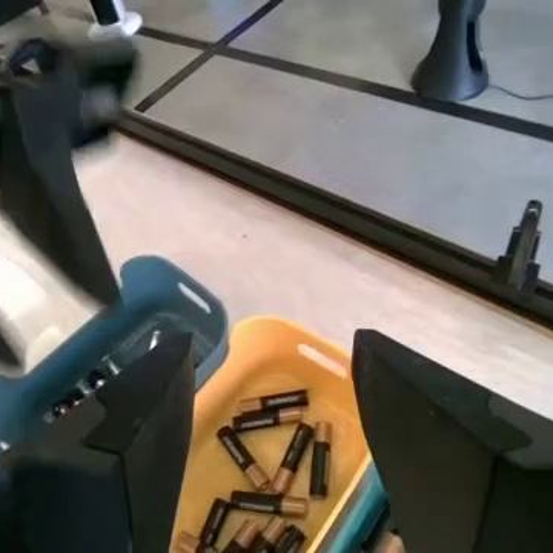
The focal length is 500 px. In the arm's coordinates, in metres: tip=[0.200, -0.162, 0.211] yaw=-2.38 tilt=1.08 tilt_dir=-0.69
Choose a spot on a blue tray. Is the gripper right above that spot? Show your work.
Blue tray: at (166, 301)
Spot straight below the gripper: (326, 531)
Offset right in the picture ≈ -0.098 m
Offset up in the picture ≈ 0.164 m
Picture right, in the arm's axes = (cos(yaw), sin(yaw)) = (cos(-2.38), sin(-2.38)) = (-0.724, -0.690)
Picture up, in the arm's axes = (-sin(yaw), cos(yaw)) = (0.690, -0.724)
Move = offset right · picture right + offset up · picture up = -0.098 · (-0.724, -0.690) + 0.164 · (0.690, -0.724) = (0.184, -0.051) m
Target = tip + move = (0.200, -0.162) + (0.184, -0.051) = (0.384, -0.213) m
Length of the move = √(0.184² + (-0.051)²) = 0.191 m
Lined up (within 0.02 m)? 0.191 ≥ 0.02, so no
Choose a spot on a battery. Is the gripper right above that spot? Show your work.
Battery: at (228, 438)
Spot straight below the gripper: (326, 531)
Offset right in the picture ≈ -0.056 m
Offset up in the picture ≈ 0.066 m
Picture right, in the arm's axes = (cos(yaw), sin(yaw)) = (cos(-2.38), sin(-2.38)) = (-0.724, -0.690)
Picture up, in the arm's axes = (-sin(yaw), cos(yaw)) = (0.690, -0.724)
Move = offset right · picture right + offset up · picture up = -0.056 · (-0.724, -0.690) + 0.066 · (0.690, -0.724) = (0.086, -0.009) m
Target = tip + move = (0.200, -0.162) + (0.086, -0.009) = (0.286, -0.171) m
Length of the move = √(0.086² + (-0.009)²) = 0.086 m
Lined up (within 0.02 m)? 0.086 ≥ 0.02, so no
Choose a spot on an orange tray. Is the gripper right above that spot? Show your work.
Orange tray: at (283, 360)
Spot straight below the gripper: (326, 531)
Offset right in the picture ≈ -0.017 m
Offset up in the picture ≈ 0.108 m
Picture right, in the arm's axes = (cos(yaw), sin(yaw)) = (cos(-2.38), sin(-2.38)) = (-0.724, -0.690)
Picture up, in the arm's axes = (-sin(yaw), cos(yaw)) = (0.690, -0.724)
Move = offset right · picture right + offset up · picture up = -0.017 · (-0.724, -0.690) + 0.108 · (0.690, -0.724) = (0.087, -0.066) m
Target = tip + move = (0.200, -0.162) + (0.087, -0.066) = (0.287, -0.228) m
Length of the move = √(0.087² + (-0.066)²) = 0.109 m
Lined up (within 0.02 m)? 0.109 ≥ 0.02, so no
